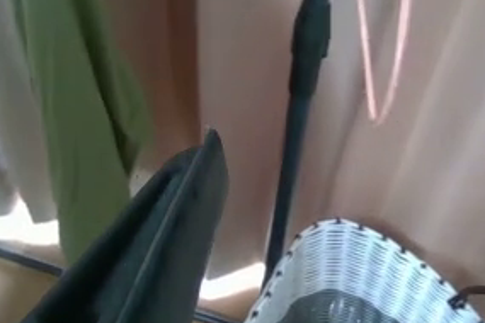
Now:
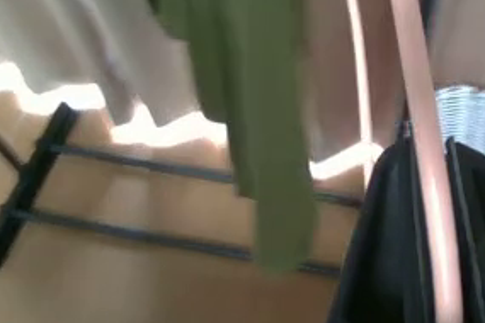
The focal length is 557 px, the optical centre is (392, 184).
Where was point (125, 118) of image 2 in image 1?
[1, 210]
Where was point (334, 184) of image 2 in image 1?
[220, 306]
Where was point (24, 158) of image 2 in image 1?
out of view
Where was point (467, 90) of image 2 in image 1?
[349, 226]
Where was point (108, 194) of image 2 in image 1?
out of view
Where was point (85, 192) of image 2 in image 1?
out of view
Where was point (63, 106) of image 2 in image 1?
out of view
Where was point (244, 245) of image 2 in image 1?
out of view
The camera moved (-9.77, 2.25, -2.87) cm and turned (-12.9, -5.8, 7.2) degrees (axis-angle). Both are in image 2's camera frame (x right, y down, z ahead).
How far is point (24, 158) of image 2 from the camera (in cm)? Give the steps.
Match in image 1: out of view, so can't triangulate
Depth by eye ≈ 123.3 cm
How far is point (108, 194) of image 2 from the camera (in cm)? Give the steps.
Match in image 1: out of view, so can't triangulate
Depth by eye ≈ 120.6 cm
